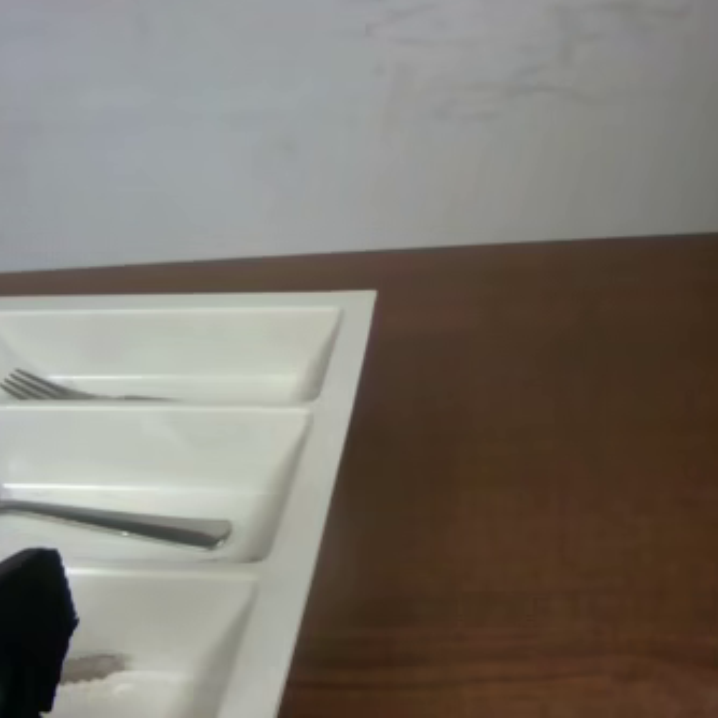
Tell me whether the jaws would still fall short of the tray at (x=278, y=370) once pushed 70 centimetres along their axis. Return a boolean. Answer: false
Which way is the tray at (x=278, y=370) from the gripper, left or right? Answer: left
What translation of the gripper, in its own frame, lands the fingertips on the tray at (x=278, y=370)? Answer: left by 7.6 centimetres; down by 13.9 centimetres; forward by 32.2 centimetres
